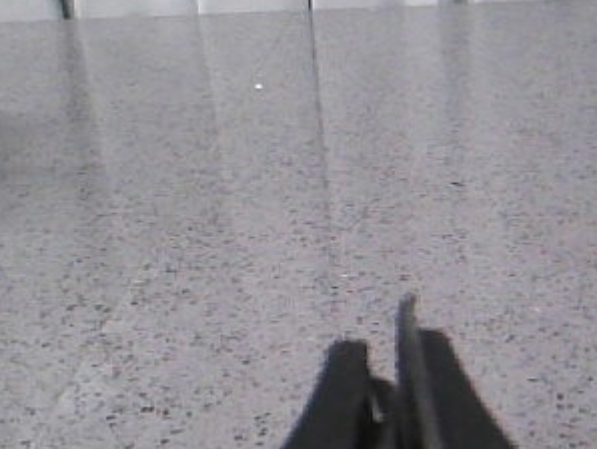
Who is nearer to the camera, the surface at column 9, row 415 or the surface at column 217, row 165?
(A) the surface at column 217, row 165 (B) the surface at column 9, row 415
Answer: (B) the surface at column 9, row 415
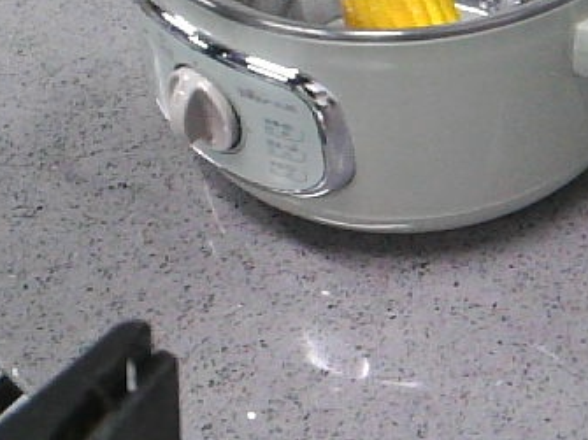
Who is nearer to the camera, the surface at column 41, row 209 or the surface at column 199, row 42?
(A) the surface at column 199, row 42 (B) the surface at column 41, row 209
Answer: (A) the surface at column 199, row 42
